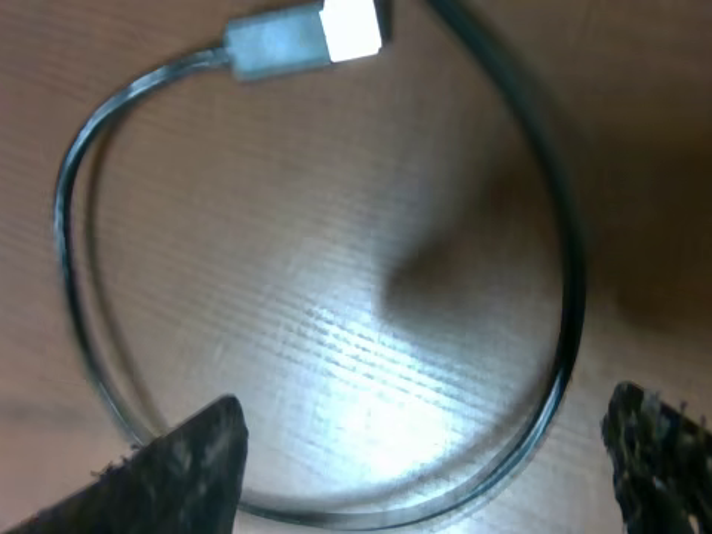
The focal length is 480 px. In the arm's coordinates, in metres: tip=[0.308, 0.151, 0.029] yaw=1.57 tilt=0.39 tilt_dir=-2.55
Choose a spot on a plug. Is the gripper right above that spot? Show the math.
Plug: at (307, 36)
Where the gripper would land: (445, 378)
Offset right in the picture ≈ -0.036 m
Offset up in the picture ≈ 0.090 m
Picture right, in the arm's axes = (cos(yaw), sin(yaw)) = (cos(1.57), sin(1.57)) = (0.001, 1.000)
Picture up, in the arm's axes = (-sin(yaw), cos(yaw)) = (-1.000, 0.001)
Move = offset right × picture right + offset up × picture up = -0.036 × (0.001, 1.000) + 0.090 × (-1.000, 0.001) = (-0.090, -0.036) m
Target = tip + move = (0.308, 0.151) + (-0.090, -0.036) = (0.218, 0.115) m
Length of the move = √((-0.090)² + (-0.036)²) = 0.097 m
Lined up (within 0.02 m)? 0.097 ≥ 0.02, so no
